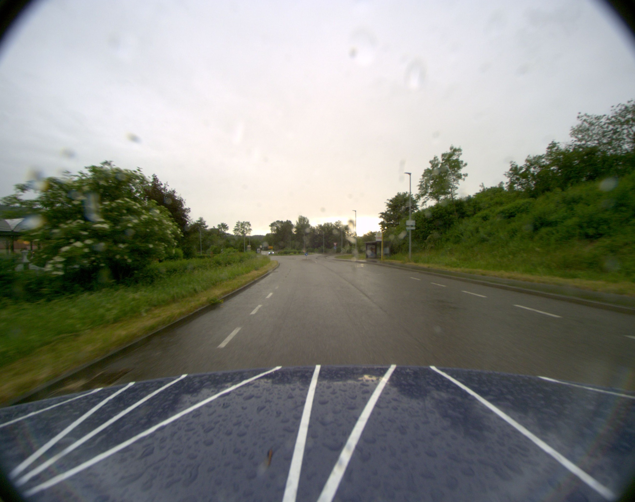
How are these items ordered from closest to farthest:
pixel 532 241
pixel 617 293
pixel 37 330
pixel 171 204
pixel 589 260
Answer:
1. pixel 37 330
2. pixel 617 293
3. pixel 589 260
4. pixel 532 241
5. pixel 171 204

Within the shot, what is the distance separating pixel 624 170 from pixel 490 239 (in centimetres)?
974

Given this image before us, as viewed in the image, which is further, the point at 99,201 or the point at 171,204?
the point at 171,204

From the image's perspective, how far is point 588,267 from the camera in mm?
8090

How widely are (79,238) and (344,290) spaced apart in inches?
324

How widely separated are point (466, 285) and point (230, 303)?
9099mm

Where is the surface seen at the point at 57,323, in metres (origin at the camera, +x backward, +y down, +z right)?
(-4.23, 1.32, -4.96)

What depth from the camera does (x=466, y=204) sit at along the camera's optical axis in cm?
2098

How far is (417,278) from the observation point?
11.6 m

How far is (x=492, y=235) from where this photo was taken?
49.4ft

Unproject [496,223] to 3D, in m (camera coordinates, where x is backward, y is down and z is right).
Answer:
(-15.21, -2.02, 12.11)

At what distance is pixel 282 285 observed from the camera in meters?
11.0

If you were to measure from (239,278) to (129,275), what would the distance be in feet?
17.8

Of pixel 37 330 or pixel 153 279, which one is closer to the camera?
pixel 37 330

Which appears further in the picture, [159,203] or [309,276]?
[159,203]

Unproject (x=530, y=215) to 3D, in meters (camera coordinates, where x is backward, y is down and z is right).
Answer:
(-14.29, -2.41, 13.54)

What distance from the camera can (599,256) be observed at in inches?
313

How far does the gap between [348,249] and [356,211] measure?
40227 mm

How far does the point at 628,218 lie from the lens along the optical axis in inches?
353

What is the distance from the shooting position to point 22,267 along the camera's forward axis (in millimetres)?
5168

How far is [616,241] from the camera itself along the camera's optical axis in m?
8.09

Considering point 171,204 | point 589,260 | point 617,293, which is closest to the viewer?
point 617,293

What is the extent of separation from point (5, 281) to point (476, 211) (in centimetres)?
2899
